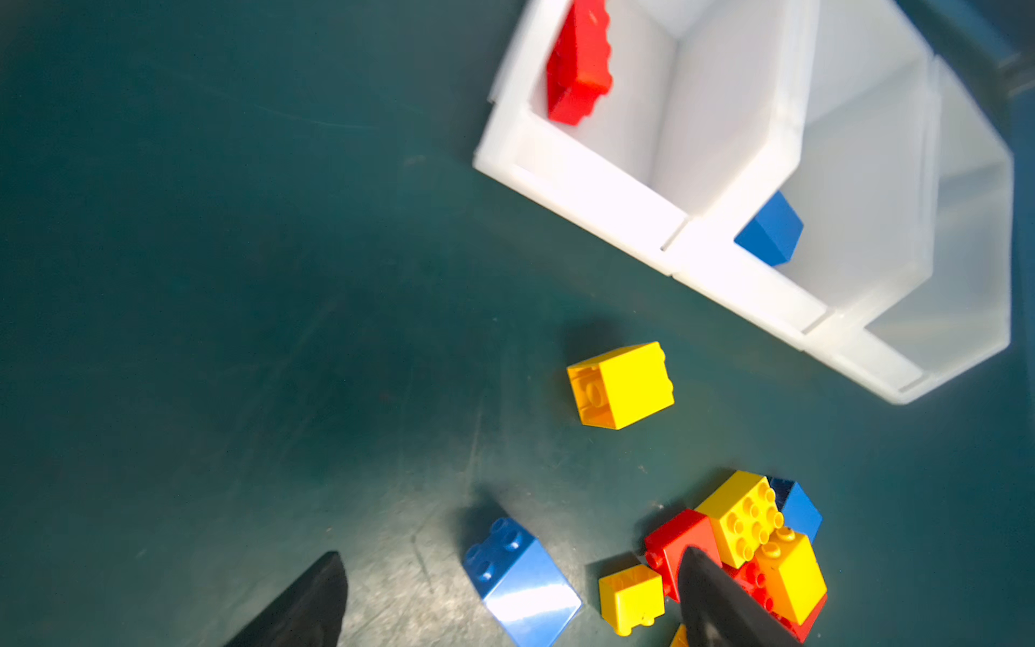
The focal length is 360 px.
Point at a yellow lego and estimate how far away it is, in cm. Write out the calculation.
Location: (620, 383)
Endpoints: (576, 401), (667, 375)
Size in the image = √((667 - 576)² + (401 - 375)²) = 95 px
Actual size ≈ 4.9 cm
Distance = focal length × actual size / size in the image = 360 × 4.9 / 95 = 18.6 cm
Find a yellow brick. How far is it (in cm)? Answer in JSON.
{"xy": [745, 517], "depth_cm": 21.9}
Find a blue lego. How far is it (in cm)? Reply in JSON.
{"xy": [523, 587], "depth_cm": 15.1}
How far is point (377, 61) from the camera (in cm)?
17.5
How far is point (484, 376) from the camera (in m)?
0.182
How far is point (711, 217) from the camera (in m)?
0.180
